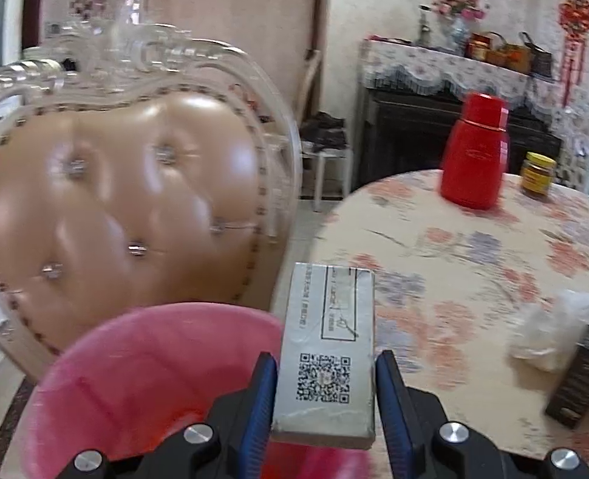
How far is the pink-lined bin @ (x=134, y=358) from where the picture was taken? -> 0.307 meters
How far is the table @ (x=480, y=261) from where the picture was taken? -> 0.503 meters
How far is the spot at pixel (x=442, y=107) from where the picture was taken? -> 2.259 meters
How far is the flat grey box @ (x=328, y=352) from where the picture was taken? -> 0.119 meters
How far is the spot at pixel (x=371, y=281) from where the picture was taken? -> 0.139 meters
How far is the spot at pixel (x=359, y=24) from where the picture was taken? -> 2.394 meters
